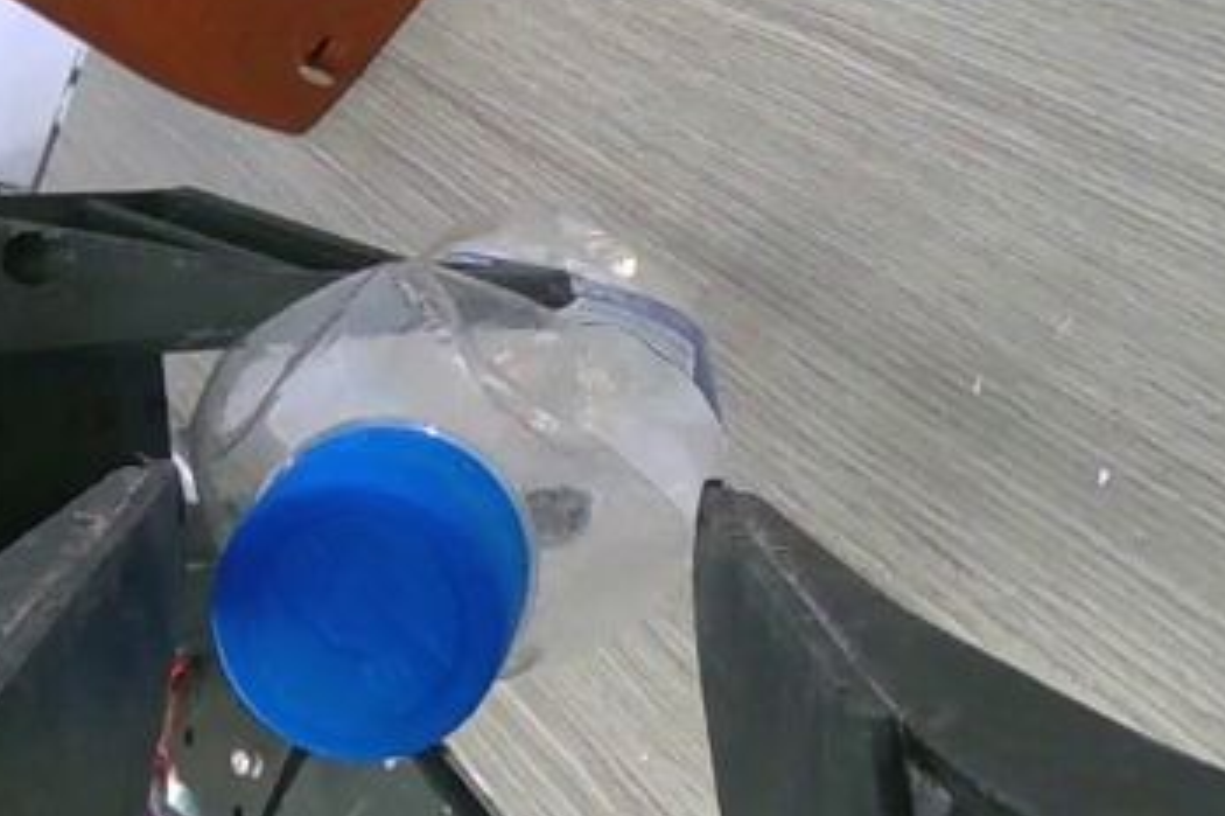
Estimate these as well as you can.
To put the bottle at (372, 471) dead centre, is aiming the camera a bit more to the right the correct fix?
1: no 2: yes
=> 1
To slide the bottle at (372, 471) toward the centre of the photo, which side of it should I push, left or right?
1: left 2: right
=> 1
